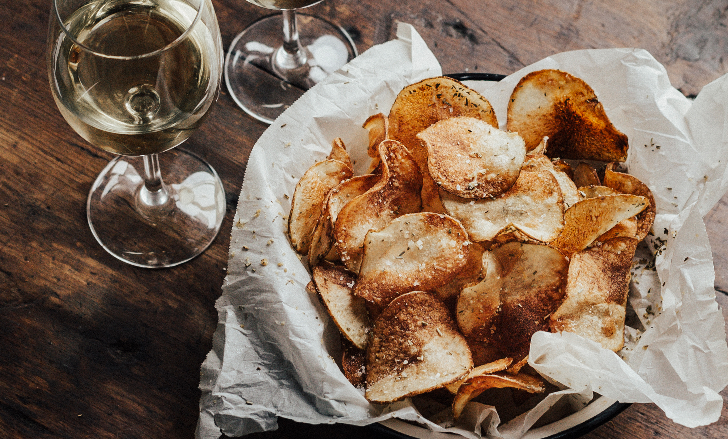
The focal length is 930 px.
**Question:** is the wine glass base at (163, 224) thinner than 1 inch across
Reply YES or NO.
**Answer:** NO

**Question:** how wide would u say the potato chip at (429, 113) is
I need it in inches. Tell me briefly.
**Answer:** Around 1.9 inches across.

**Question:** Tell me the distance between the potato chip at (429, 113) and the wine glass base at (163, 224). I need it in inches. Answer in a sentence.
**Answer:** That's roughly 5.7 inches.

